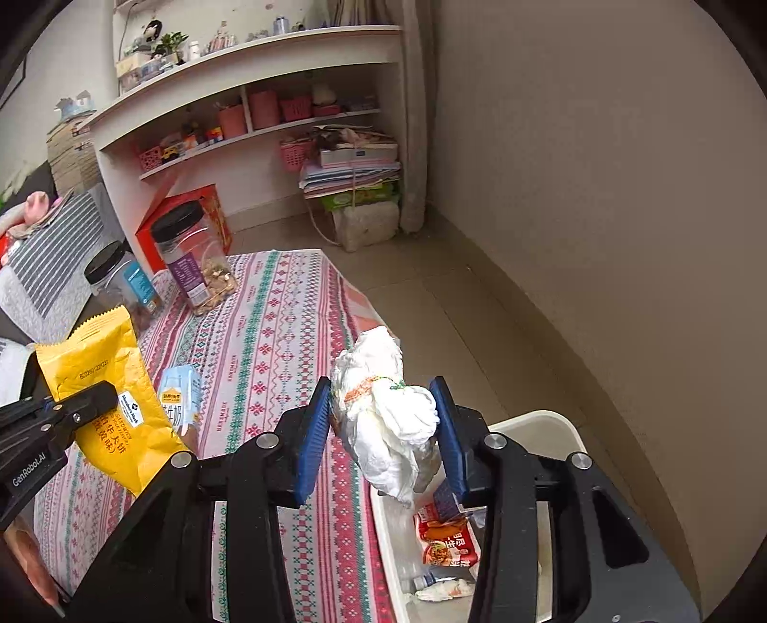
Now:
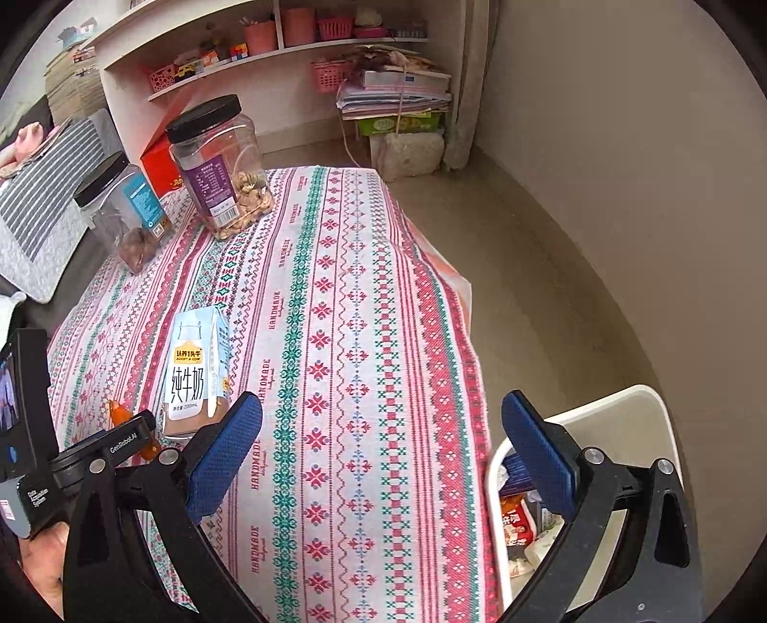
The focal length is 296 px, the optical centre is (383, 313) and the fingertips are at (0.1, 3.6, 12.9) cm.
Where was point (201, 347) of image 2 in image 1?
[180, 392]
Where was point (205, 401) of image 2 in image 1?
[180, 426]
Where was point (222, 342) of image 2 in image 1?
[194, 389]
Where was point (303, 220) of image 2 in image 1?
[255, 299]
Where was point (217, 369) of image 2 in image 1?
[190, 407]
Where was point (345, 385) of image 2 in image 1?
[273, 418]
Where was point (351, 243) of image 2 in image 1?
[287, 316]
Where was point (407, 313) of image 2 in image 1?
[321, 367]
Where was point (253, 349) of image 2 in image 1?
[216, 395]
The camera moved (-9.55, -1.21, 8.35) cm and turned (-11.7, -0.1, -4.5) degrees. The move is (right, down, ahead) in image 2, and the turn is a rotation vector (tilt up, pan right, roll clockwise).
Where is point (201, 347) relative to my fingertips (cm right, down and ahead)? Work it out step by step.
Match in image 1: (180, 392)
Lens distortion: too large to triangulate
Depth ≈ 21.3 cm
Right of the camera ≈ -15.3 cm
Down from the camera ≈ 2.9 cm
Offset = (right, down, depth) - fingertips = (-15.3, 2.9, 21.3) - (0.1, 3.6, 12.9) = (-15.4, -0.7, 8.4) cm
Would closing now pinch that exact spot? no
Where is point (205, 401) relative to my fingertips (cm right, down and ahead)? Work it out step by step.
Match in image 1: (180, 426)
Lens distortion: too large to triangulate
Depth ≈ 18.3 cm
Right of the camera ≈ -13.2 cm
Down from the camera ≈ 6.5 cm
Offset = (right, down, depth) - fingertips = (-13.2, 6.5, 18.3) - (0.1, 3.6, 12.9) = (-13.3, 2.9, 5.4) cm
Would closing now pinch that exact spot? no
